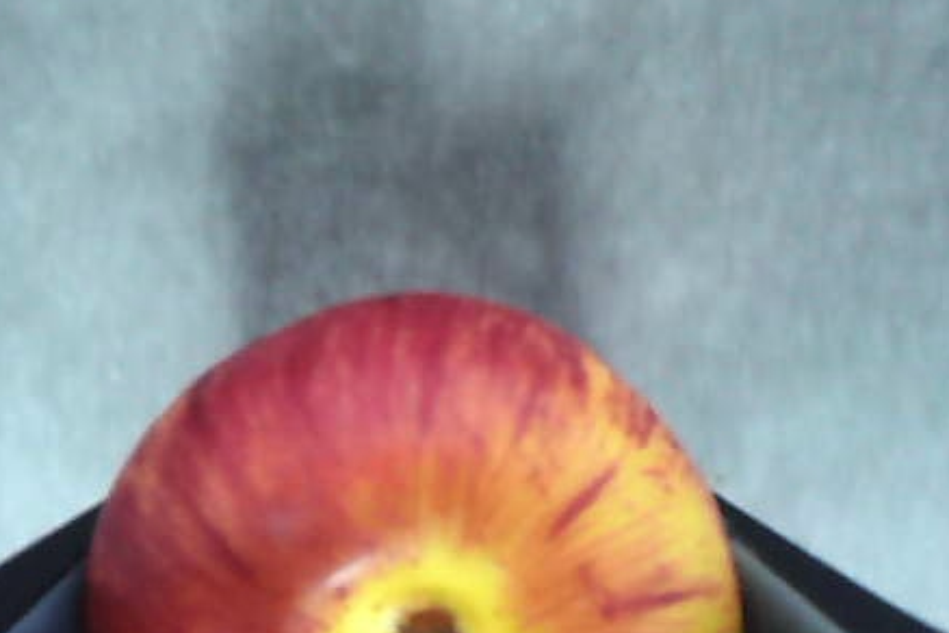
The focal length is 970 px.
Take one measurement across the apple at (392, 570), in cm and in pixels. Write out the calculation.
Actual span ≈ 6.6 cm
Edges: (87, 570), (733, 570)
Span in the image = 733 - 87 = 646 px
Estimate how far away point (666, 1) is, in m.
0.144
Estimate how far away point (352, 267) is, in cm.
15.5
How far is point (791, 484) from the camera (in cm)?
15.4
